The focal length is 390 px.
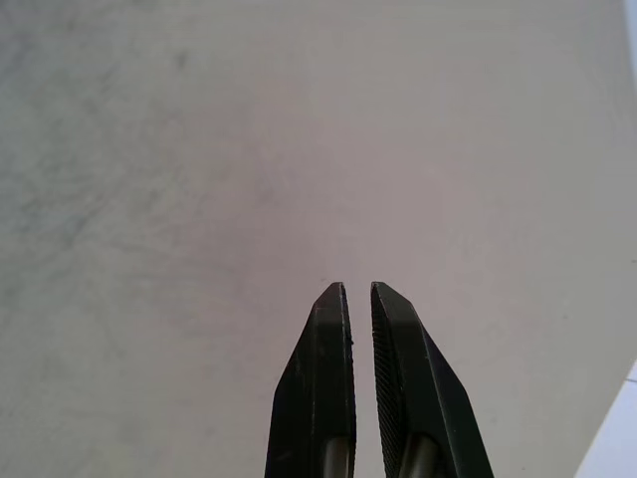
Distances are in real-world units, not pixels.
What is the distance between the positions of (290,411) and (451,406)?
27 mm

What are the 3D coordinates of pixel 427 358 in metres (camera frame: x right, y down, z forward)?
(0.021, 0.022, 0.073)

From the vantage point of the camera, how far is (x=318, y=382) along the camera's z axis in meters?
0.068

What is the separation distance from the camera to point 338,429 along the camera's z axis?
2.42 inches

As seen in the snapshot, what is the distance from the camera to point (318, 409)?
65 millimetres

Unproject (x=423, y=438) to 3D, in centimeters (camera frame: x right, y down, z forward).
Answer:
(1.7, 3.2, 6.2)

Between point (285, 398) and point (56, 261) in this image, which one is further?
point (56, 261)

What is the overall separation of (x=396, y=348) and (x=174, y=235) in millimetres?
114

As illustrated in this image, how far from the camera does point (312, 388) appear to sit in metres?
0.068

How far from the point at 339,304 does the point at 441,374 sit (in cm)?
2.6

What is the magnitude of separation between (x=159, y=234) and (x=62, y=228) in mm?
33

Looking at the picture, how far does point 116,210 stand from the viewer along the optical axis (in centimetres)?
14.9

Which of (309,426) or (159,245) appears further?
(159,245)

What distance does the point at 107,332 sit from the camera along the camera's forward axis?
0.477 ft

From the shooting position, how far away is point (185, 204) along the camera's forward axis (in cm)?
16.3

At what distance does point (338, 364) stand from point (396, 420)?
14mm

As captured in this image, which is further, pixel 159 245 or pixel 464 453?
pixel 159 245

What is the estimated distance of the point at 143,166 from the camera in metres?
0.155

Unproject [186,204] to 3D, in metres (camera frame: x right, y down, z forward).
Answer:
(-0.053, -0.014, 0.163)

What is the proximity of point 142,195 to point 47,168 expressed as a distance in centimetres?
3.3

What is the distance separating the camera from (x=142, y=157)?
15.5cm
